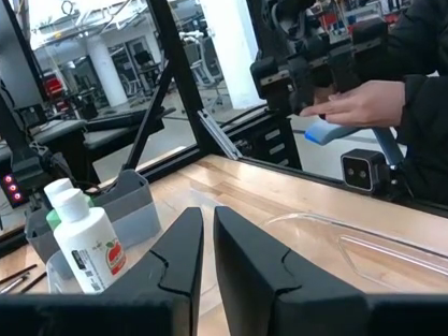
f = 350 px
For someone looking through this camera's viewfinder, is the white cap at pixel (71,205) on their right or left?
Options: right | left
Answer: left
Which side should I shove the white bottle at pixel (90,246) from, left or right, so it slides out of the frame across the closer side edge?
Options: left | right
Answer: right
